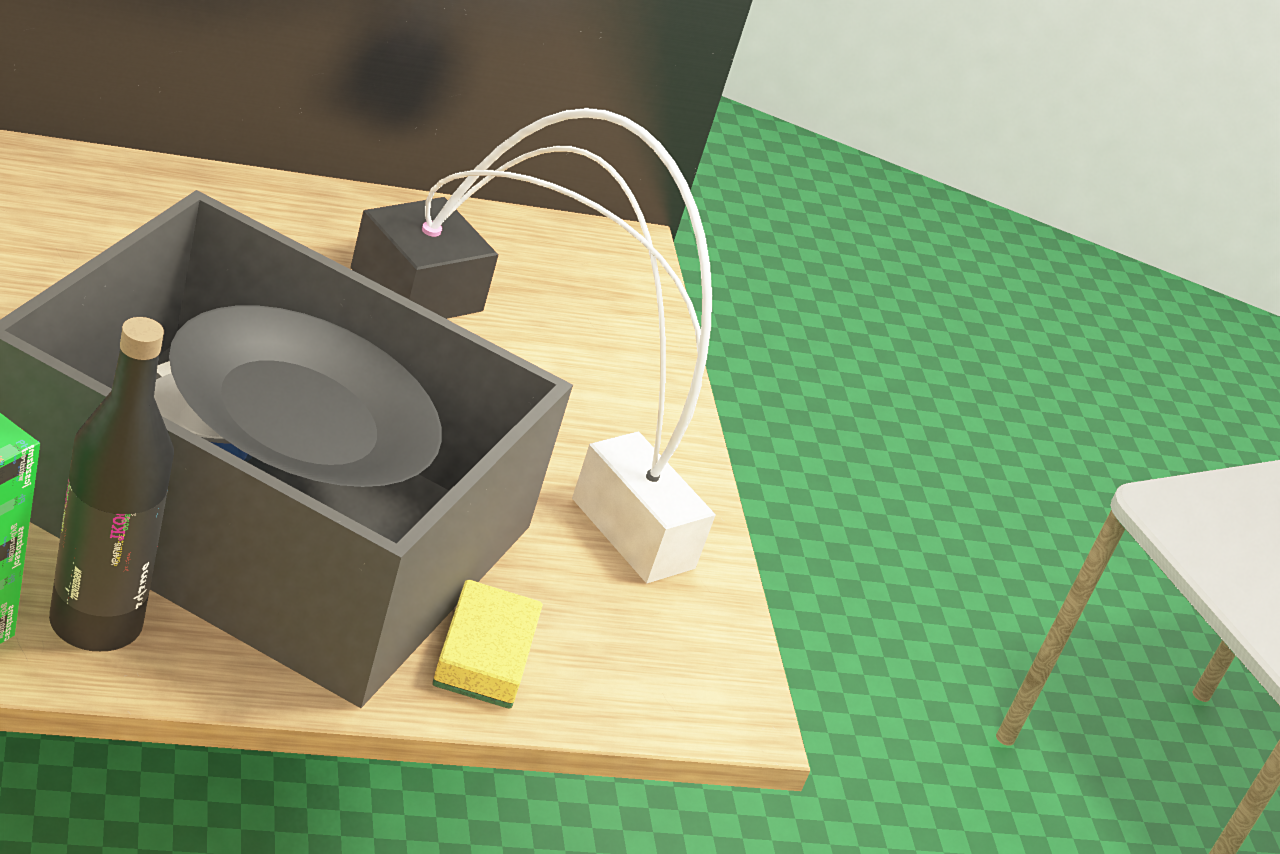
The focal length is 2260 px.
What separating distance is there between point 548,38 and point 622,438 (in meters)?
0.508

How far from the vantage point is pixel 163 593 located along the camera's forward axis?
1.896 m

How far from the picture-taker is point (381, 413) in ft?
6.498

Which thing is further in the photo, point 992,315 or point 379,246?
point 992,315

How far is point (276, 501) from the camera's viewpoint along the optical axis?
178.8cm

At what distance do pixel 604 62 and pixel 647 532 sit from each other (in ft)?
1.990

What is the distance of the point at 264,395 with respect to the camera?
1.933 meters

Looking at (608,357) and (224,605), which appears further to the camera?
(608,357)

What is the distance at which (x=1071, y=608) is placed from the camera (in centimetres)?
304.6

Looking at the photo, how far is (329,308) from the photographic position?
6.747 feet

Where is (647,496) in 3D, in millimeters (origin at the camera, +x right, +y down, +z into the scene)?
(7, 63, 2057)

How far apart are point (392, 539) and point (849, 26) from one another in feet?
8.295

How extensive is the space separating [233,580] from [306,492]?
0.675ft

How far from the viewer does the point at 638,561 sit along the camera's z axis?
2.073 meters

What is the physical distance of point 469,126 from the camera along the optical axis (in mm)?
2443

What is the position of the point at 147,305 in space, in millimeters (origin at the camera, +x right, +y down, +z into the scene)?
(-450, -111, 2067)
